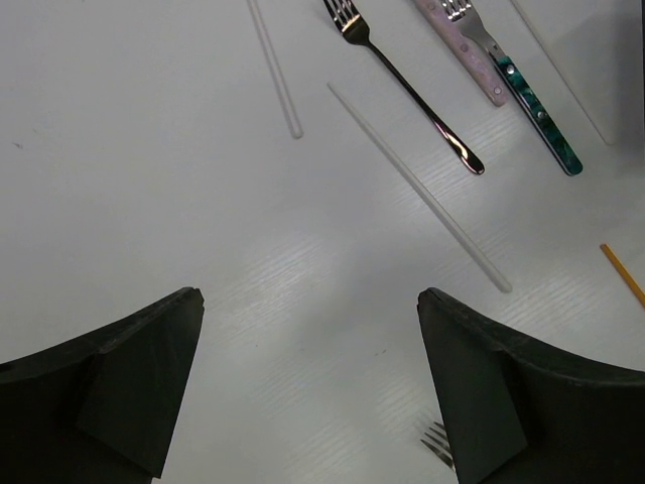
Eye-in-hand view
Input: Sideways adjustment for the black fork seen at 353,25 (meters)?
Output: Right 0.031 meters.
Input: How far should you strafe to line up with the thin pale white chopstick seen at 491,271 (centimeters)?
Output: Right 14.2 centimeters.
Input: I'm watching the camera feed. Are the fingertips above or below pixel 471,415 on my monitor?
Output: Above.
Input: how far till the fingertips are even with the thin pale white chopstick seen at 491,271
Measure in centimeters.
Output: 10.5 centimeters.
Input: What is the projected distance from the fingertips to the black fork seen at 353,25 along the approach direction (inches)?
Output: 11.1 inches.
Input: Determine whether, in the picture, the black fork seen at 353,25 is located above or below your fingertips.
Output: Above.
